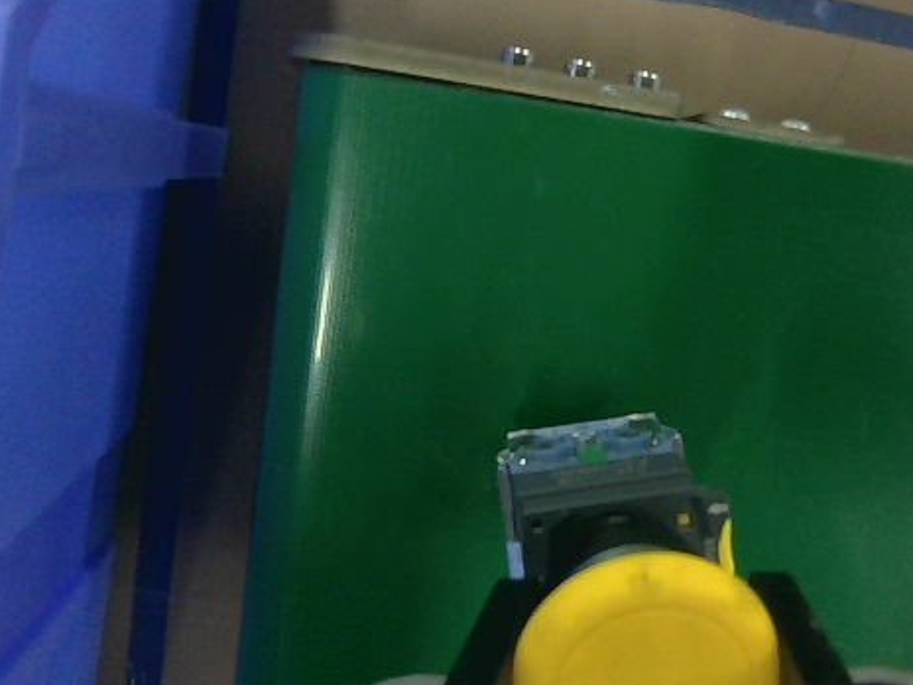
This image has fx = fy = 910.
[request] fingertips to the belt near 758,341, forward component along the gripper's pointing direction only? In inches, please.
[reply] 2.0 in
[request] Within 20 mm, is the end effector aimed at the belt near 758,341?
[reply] nope
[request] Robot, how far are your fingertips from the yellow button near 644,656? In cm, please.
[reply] 4.1 cm
